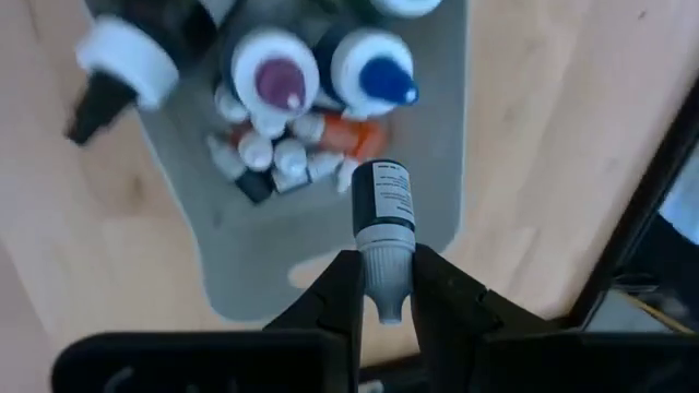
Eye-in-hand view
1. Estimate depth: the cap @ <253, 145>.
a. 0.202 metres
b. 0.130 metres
a
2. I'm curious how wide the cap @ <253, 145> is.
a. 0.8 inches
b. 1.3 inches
a
